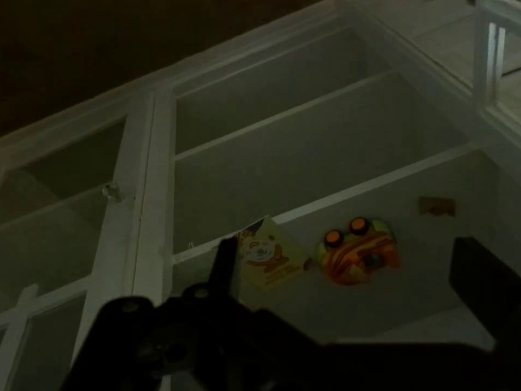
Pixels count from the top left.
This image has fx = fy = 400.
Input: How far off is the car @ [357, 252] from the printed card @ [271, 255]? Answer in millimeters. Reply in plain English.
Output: The real-world distance between the printed card @ [271, 255] and the car @ [357, 252] is approximately 133 mm.
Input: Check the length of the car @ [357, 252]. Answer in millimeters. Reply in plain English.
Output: In real life, the car @ [357, 252] is about 120 mm long.
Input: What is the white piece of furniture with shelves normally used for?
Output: It is normally used for storing or displaying things.
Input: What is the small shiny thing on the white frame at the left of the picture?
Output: A door knob
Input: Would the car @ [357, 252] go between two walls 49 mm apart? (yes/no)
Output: No.
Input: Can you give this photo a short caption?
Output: A dimly lit white cabinet with a colorful toy and a yellow printed card in front of your gripper.
